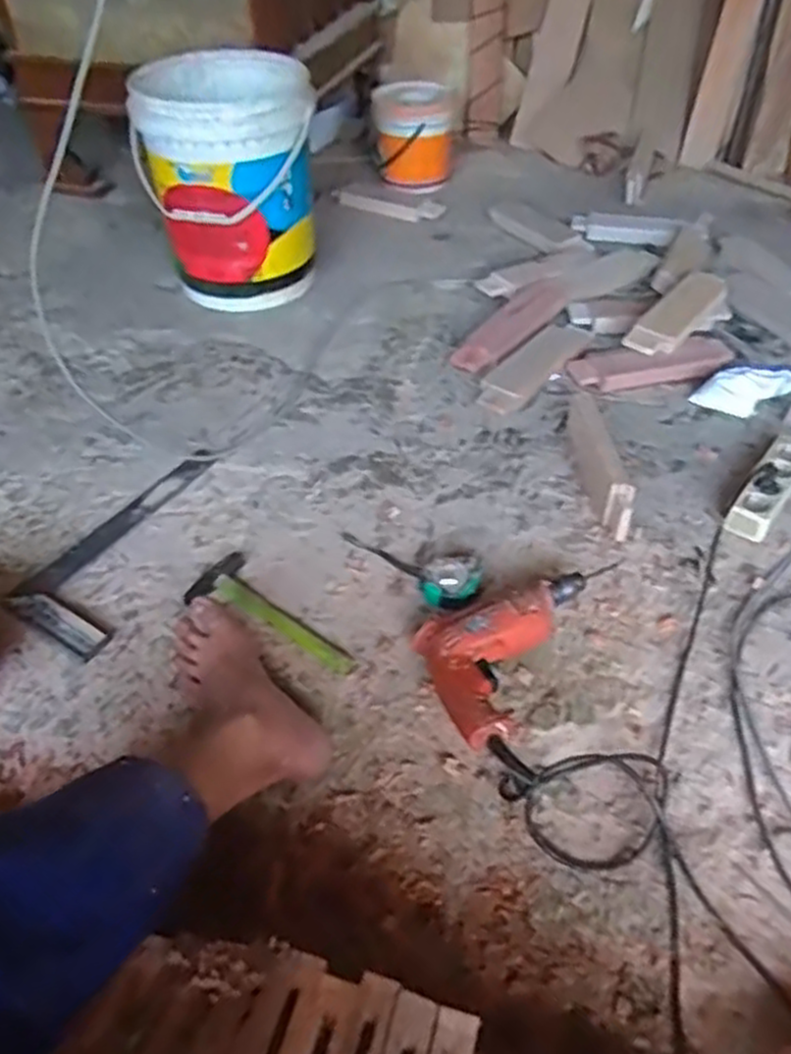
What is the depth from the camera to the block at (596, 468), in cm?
108.1
